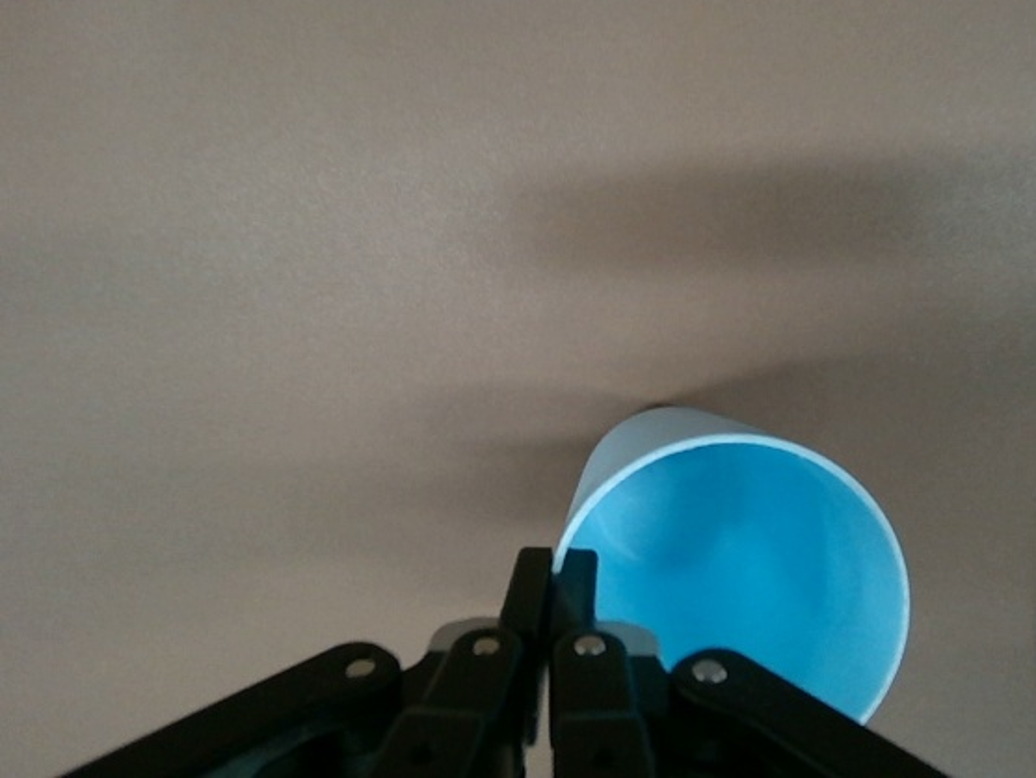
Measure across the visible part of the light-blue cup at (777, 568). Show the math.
True size ≈ 7.6 cm
Opposite edges: (574, 503), (909, 610)
Size in pixels = √((909 − 574)² + (610 − 503)²) = 352 px
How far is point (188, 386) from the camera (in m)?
0.238
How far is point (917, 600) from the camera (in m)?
0.241
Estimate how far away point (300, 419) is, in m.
0.238
